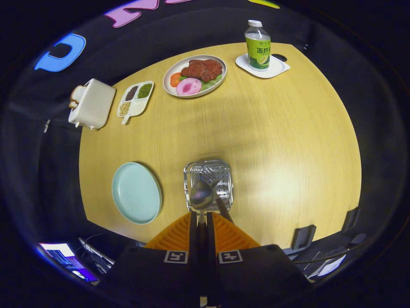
Need depth of the spot at pixel (227, 249) from the camera. No need to be exact.
Answer: 7 centimeters
What's the depth of the spot at pixel (105, 197) in this frame? No need to be exact.
Answer: 43 centimeters
Could you work out the distance between the spot at pixel (222, 144) and the pale blue plate seen at (136, 192)? No need to be exact.
Answer: 30 centimeters
Need to know the nearer one: the spot at pixel (170, 109) or the spot at pixel (222, 144).
Answer: the spot at pixel (222, 144)
what's the real distance the spot at pixel (320, 187) to the spot at pixel (135, 63)
No need to be exact.
Answer: 88 centimeters
At what distance from the camera does the pale blue plate seen at (136, 192) appear? No need to be exact.
Answer: 38 centimeters
How far from the camera would you say the spot at pixel (113, 123) is? No need to be exact.
Answer: 48 centimeters
